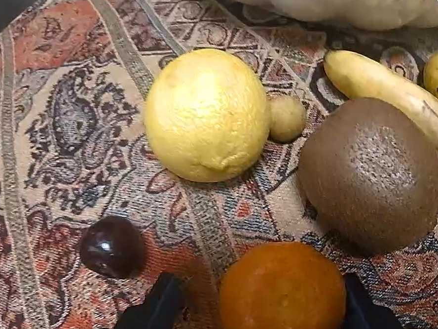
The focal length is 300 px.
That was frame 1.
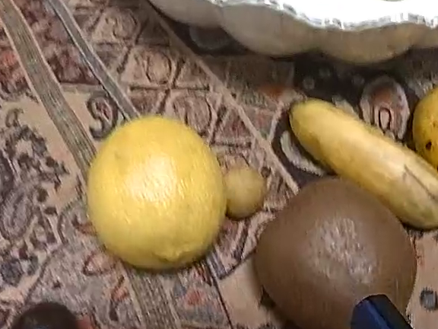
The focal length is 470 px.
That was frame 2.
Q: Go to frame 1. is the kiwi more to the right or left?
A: right
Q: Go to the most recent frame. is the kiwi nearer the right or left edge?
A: right
